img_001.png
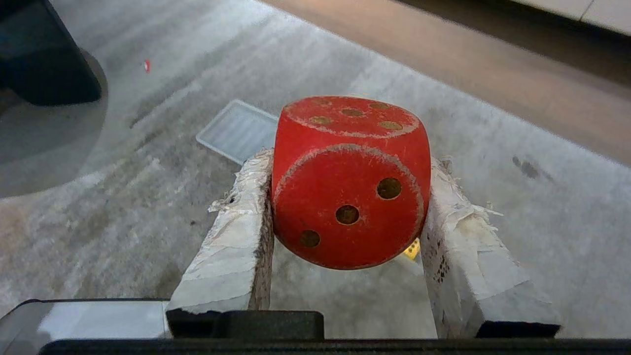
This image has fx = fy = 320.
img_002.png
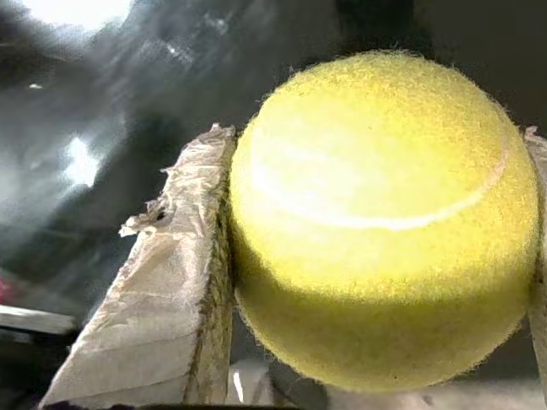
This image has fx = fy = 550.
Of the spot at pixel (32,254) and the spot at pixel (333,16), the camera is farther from the spot at pixel (32,254).
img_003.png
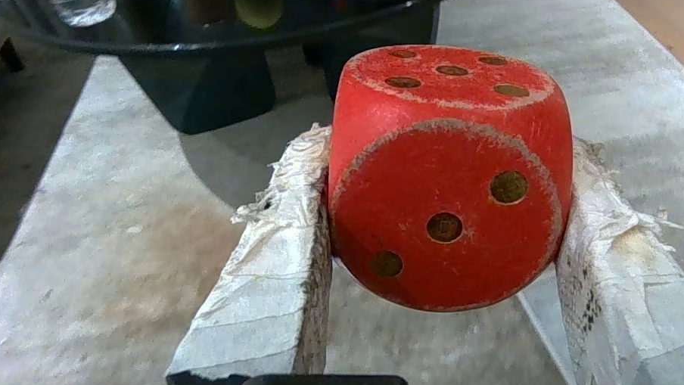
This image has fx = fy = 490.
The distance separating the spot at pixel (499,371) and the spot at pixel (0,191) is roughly 106.6 cm.
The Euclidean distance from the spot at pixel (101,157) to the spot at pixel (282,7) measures 71.6 cm.
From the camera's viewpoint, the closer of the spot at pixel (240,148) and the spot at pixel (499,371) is the spot at pixel (499,371).
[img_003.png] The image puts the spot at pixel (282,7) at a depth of 61.2 cm.
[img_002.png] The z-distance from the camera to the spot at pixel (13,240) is 26.1 cm.
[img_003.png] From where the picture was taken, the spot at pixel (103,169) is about 111.2 cm away.
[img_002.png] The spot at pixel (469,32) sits 19.6 cm from the camera.
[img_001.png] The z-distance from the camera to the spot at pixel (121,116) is 96.8 cm.
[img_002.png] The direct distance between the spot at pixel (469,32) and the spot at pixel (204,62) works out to 10.4 cm.
